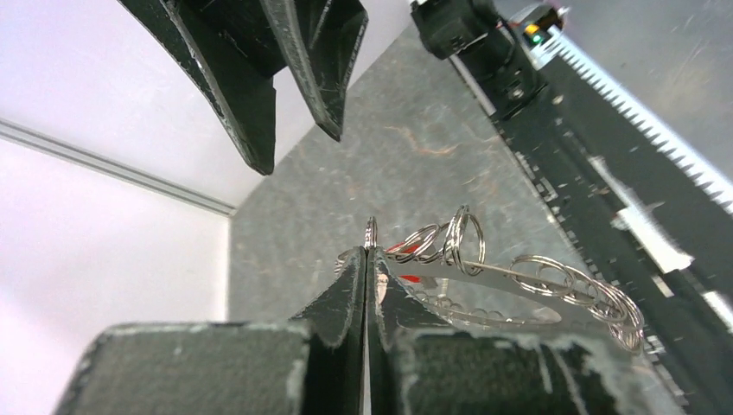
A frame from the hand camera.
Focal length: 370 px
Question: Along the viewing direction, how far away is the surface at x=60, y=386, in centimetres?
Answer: ~60.5 centimetres

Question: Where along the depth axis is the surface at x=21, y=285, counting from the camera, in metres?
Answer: ~0.646 metres

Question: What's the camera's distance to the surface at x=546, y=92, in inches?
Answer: ~18.2 inches

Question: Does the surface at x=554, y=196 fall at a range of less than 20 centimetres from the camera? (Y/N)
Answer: N

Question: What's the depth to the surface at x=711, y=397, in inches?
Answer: ~10.9 inches

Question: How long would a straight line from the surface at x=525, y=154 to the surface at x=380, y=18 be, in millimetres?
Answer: ~461 millimetres

